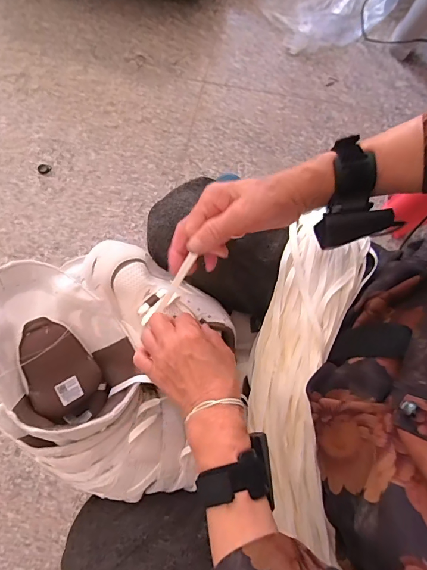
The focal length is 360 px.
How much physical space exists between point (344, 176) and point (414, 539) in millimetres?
271

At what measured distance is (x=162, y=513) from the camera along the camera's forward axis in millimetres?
409

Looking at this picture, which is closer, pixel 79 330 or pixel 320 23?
pixel 79 330

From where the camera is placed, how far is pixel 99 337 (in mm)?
442

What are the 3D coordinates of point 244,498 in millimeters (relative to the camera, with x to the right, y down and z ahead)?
(24, 170, 284)

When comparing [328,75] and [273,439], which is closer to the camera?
[273,439]

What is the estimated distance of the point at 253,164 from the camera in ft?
3.12

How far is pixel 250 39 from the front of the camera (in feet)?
3.40

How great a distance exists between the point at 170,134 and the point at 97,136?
19.5 centimetres

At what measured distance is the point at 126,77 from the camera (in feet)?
3.34

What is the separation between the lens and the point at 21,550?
0.74 metres

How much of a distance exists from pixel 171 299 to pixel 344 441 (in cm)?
23.7

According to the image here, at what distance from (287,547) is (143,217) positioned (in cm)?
78.1

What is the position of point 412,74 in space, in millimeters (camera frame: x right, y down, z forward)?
(556, -587, 1029)

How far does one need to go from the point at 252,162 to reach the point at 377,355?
0.73 meters

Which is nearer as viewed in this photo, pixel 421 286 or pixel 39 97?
pixel 421 286

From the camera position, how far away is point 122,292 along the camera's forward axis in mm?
434

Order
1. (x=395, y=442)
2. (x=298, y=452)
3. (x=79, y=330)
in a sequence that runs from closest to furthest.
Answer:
1. (x=395, y=442)
2. (x=298, y=452)
3. (x=79, y=330)

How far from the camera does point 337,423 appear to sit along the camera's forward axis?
1.061 ft

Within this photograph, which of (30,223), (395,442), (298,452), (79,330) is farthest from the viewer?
(30,223)

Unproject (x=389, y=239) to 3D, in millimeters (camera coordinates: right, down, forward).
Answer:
(438, -112, 908)

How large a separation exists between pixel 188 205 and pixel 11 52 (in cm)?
98.0

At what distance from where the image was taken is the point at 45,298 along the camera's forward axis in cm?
41.6
